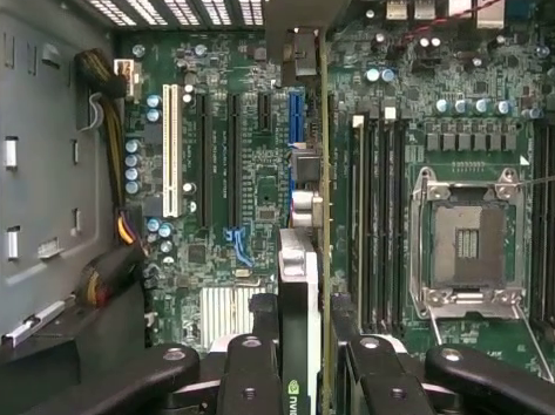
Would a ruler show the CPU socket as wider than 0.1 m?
no
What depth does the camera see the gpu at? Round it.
about 0.13 m
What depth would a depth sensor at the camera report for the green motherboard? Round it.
about 0.31 m
